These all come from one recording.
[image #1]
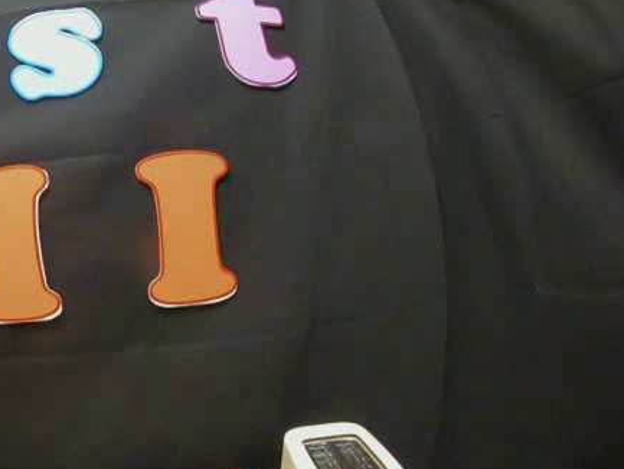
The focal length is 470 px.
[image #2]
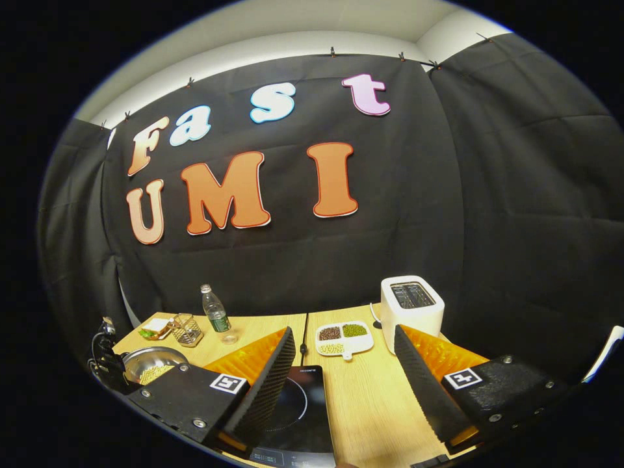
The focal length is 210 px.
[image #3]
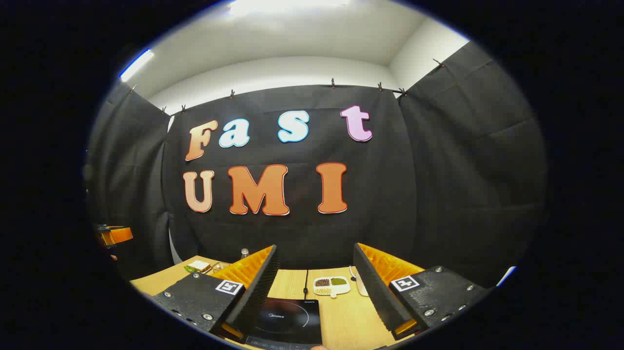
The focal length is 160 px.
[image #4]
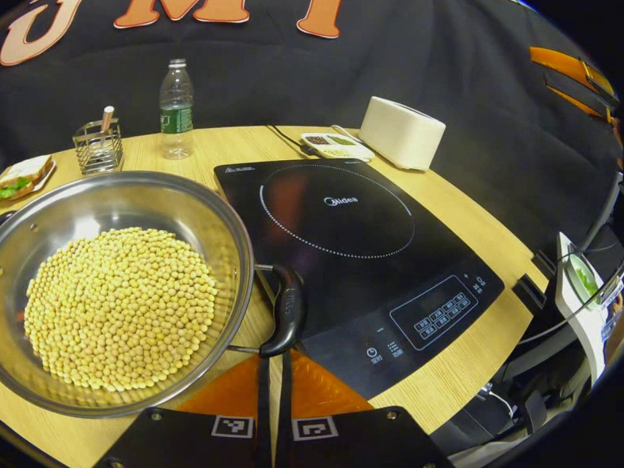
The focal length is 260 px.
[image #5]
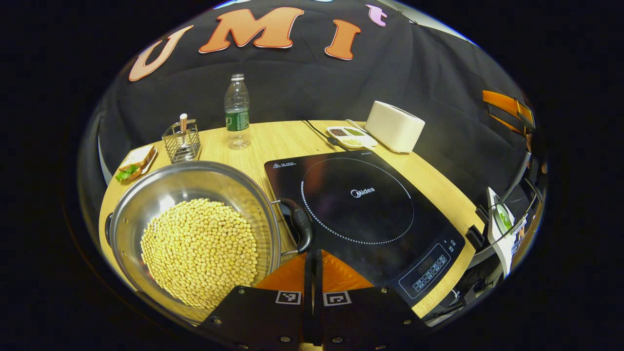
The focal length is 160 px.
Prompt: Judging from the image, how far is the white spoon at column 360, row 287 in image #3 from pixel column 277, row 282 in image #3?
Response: 15.9 inches

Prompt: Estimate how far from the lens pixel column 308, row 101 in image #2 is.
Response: 26.6 inches

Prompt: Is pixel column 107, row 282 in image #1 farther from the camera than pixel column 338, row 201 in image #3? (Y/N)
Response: N

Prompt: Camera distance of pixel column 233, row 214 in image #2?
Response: 29.3 inches

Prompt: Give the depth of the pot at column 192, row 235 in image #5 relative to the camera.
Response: 6.2 inches

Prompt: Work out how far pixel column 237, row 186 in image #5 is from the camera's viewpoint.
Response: 7.9 inches

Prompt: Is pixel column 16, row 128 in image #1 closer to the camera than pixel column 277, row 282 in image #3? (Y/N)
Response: N

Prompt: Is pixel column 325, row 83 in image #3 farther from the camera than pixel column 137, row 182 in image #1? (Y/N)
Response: Y

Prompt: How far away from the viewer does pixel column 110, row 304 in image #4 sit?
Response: 6.2 inches

